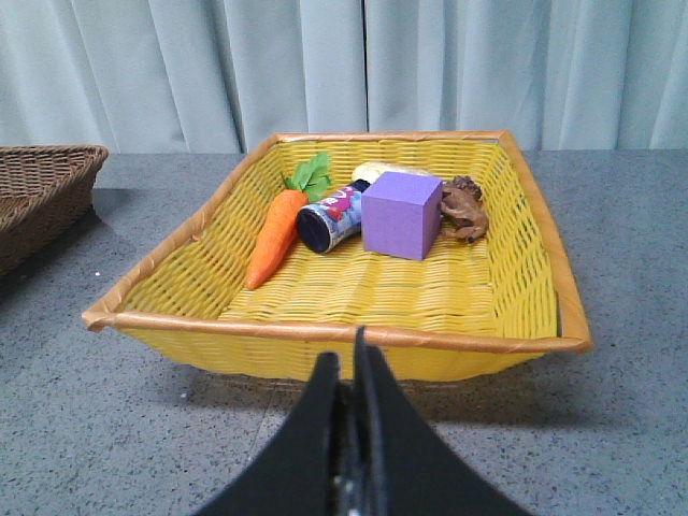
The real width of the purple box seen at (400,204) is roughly 77 millimeters.
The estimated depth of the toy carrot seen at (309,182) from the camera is 570 millimeters.
